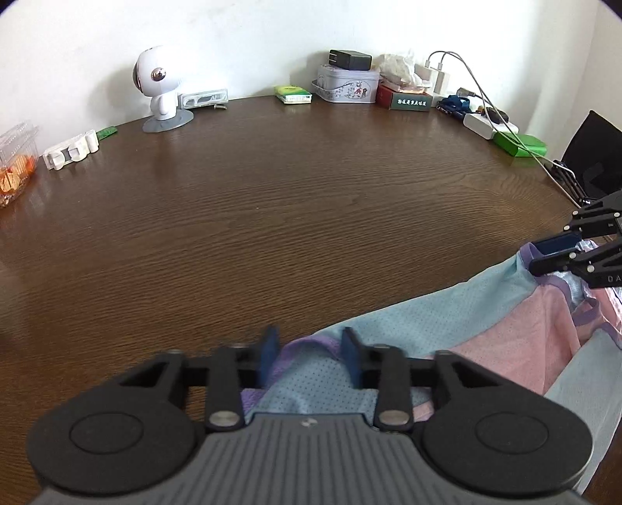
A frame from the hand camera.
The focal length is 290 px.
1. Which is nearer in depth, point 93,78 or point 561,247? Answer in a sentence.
Of point 93,78 and point 561,247, the one in front from the camera's view is point 561,247.
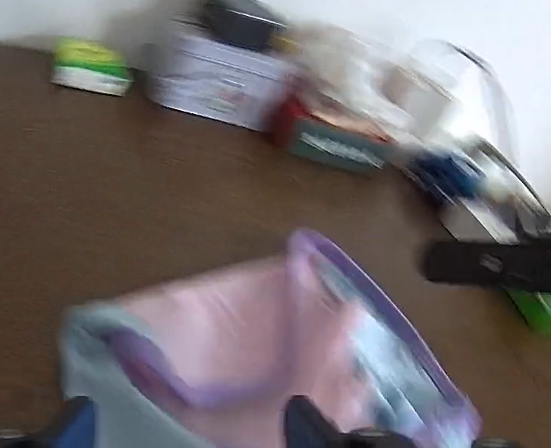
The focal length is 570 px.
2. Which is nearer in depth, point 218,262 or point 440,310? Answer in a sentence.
Of point 218,262 and point 440,310, the one in front from the camera's view is point 218,262.
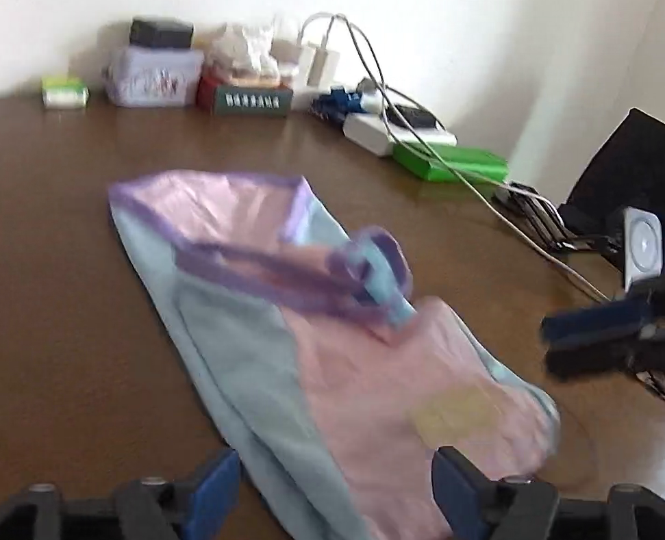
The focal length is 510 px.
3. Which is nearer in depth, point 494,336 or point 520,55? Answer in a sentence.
Of point 494,336 and point 520,55, the one in front from the camera's view is point 494,336.
